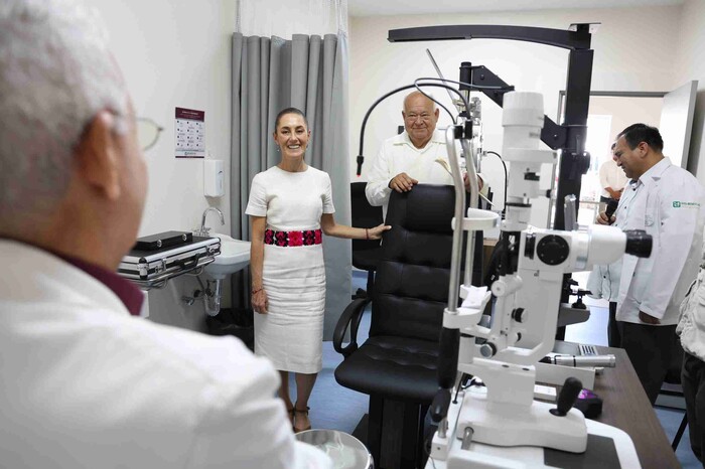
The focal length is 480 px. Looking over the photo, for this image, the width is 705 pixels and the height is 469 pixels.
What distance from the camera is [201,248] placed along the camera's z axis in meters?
2.21

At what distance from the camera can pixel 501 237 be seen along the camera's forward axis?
1.09 m

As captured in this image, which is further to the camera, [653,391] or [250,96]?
[250,96]

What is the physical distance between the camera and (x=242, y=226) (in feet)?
9.98

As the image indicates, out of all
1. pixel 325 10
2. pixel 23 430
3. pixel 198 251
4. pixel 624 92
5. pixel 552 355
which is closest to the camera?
pixel 23 430

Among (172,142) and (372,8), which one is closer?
(172,142)

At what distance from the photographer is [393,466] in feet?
6.25

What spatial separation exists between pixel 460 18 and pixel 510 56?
2.07 feet

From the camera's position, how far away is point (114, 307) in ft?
1.45

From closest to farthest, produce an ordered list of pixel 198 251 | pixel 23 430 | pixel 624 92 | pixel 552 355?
pixel 23 430, pixel 552 355, pixel 198 251, pixel 624 92

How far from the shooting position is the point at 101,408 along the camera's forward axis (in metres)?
0.39

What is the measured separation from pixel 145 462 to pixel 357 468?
123 centimetres

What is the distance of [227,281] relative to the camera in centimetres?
301

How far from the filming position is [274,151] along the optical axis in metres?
2.93

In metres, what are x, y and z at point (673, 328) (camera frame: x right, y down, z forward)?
(1.68, 0.49, 2.52)

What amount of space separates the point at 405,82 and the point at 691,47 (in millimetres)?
2392

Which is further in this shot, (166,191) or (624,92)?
(624,92)

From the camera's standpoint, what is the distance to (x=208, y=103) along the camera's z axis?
2.78 meters

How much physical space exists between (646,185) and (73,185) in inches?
111

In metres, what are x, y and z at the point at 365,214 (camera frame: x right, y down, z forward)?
(0.10, -0.16, 3.96)

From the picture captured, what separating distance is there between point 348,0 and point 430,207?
320 cm

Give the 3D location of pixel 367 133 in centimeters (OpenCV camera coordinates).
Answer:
(15, -107, 512)

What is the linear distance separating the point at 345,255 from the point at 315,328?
26.4 inches
